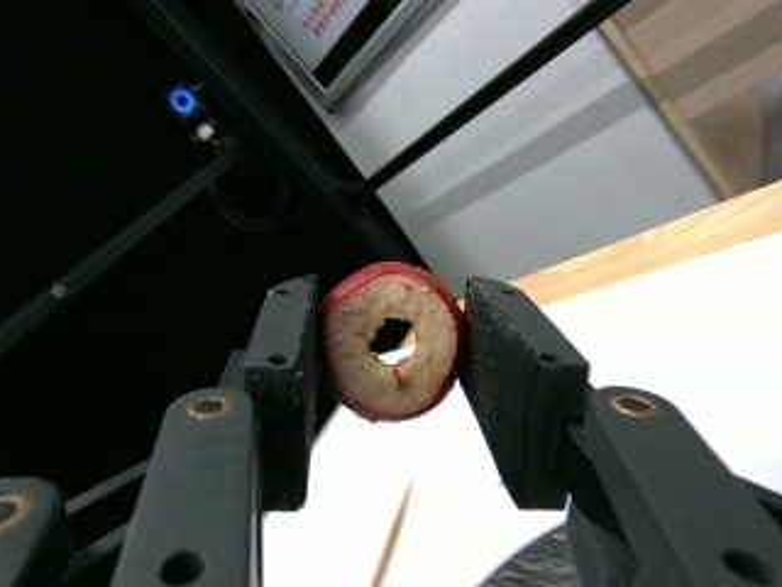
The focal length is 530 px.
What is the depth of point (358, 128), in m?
1.723
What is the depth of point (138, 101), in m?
1.362
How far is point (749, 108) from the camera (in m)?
1.560
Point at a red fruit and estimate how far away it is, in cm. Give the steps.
Position in the image: (389, 392)
Edge pixels: (392, 262), (392, 419)
Apparent size = 419 - 262 = 157 px
Real size ≈ 3.1 cm
Distance = focal length · real size / apparent size = 530 · 3.1 / 157 = 10.5 cm
